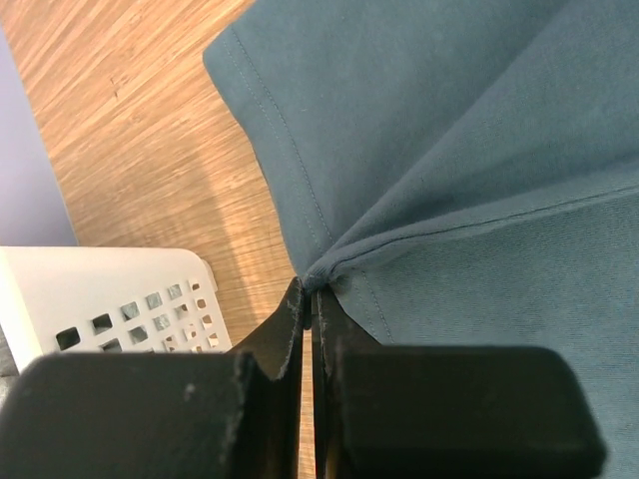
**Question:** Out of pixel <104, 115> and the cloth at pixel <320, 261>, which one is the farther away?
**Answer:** Pixel <104, 115> is the farther one.

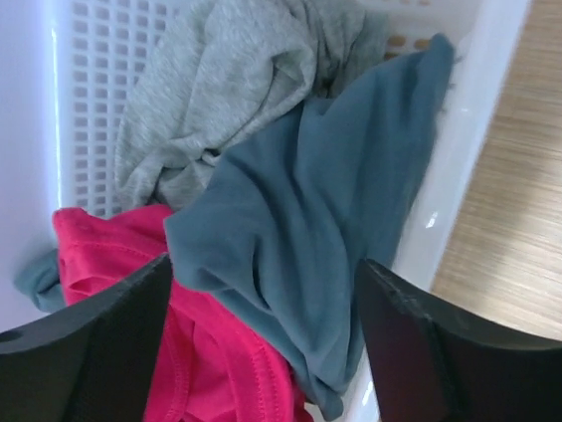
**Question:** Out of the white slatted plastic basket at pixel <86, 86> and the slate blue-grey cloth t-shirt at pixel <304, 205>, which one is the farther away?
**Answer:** The white slatted plastic basket is the farther one.

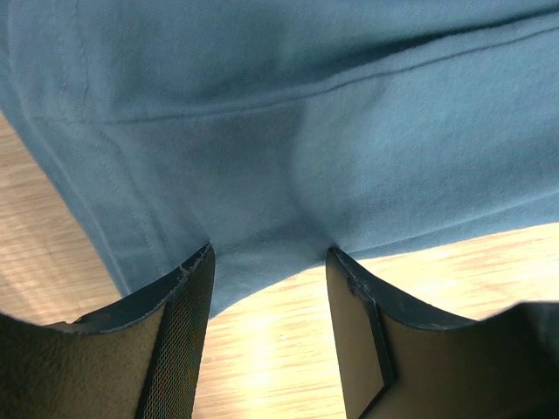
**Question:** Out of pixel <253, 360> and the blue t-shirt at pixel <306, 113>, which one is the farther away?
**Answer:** Pixel <253, 360> is the farther one.

